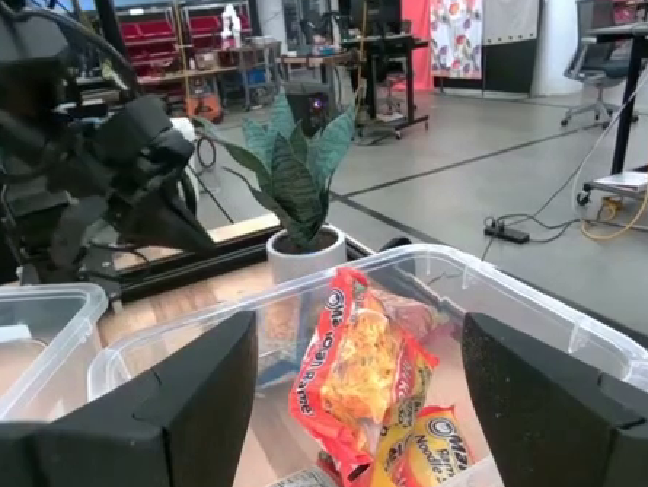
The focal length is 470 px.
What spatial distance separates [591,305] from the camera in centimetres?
177.4

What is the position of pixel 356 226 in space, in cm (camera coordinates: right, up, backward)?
(17.3, 9.1, -261.9)

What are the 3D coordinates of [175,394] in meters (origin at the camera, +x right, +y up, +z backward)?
(-0.021, -0.022, -0.066)

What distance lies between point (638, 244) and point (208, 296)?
2212mm

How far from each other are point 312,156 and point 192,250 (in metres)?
0.171

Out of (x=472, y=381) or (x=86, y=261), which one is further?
(x=86, y=261)

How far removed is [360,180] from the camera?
3365 mm

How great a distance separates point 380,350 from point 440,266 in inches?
3.91

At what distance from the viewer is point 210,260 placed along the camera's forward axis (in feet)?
2.259

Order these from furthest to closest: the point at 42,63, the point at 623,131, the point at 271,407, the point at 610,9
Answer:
the point at 610,9 > the point at 623,131 > the point at 271,407 > the point at 42,63

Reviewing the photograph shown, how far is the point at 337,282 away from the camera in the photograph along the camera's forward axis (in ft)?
1.054

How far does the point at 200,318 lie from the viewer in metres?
0.292

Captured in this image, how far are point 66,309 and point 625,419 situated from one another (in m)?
0.350

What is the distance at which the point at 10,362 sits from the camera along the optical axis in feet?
1.135

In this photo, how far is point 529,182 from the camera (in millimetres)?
2992

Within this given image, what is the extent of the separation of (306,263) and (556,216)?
91.51 inches

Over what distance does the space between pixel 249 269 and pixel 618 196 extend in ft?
8.029

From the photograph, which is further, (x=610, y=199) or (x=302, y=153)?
(x=610, y=199)

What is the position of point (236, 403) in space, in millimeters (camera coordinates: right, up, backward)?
(-16, -30, -87)

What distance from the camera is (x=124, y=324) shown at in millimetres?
582

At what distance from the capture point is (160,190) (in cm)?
40.1

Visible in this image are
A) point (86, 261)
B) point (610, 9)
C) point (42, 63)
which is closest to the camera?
point (42, 63)

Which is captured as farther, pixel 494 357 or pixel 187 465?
pixel 494 357
